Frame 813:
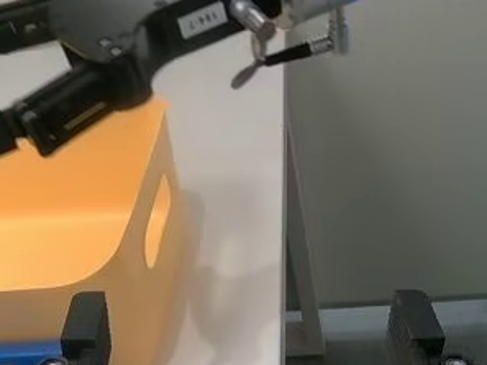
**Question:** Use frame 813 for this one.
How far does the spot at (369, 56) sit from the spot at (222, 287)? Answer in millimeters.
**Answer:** 618 millimetres

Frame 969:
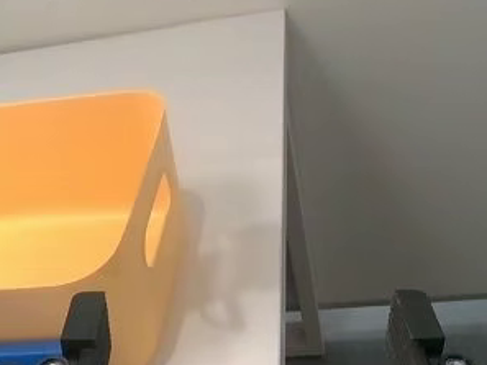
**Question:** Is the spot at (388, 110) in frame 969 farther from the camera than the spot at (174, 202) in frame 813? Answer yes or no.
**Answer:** yes

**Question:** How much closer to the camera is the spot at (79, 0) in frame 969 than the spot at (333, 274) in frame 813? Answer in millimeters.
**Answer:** 452 millimetres

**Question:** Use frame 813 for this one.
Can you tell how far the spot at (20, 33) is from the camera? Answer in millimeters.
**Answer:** 301 millimetres

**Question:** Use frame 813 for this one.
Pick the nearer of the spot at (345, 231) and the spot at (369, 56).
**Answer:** the spot at (369, 56)

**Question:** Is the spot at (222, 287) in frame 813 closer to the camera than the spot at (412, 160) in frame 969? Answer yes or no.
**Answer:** yes

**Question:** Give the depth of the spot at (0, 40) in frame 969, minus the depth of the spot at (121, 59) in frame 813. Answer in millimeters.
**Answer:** 729 millimetres

